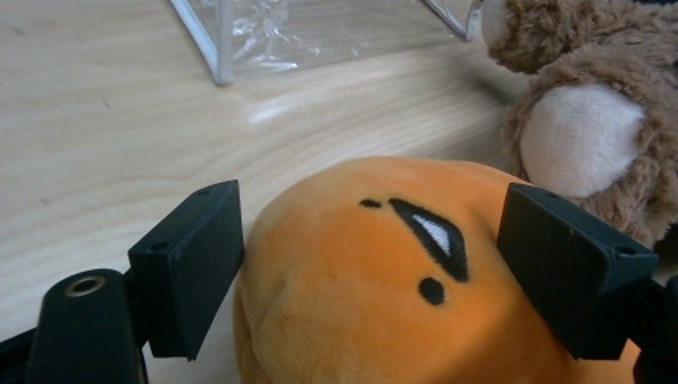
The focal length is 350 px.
The real-world distance between pixel [87, 197] and the round orange plush toy near [376, 280] is approximately 17.1 cm.
The real-world distance between pixel [370, 140] and pixel [610, 207] is approximately 14.2 cm.
The real-world distance between pixel [63, 152] and pixel [590, 332] is approximately 24.1 cm.
The real-world distance between pixel [159, 69] and pixel [595, 333] is approximately 26.8 cm.
